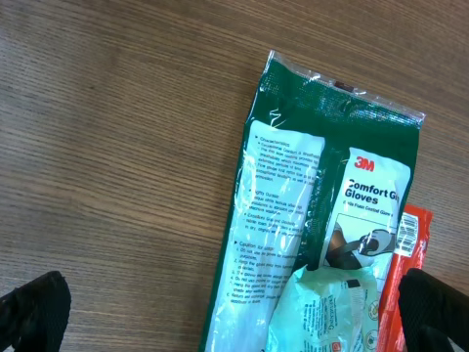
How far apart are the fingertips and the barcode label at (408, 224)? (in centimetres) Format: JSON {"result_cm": 19.4}
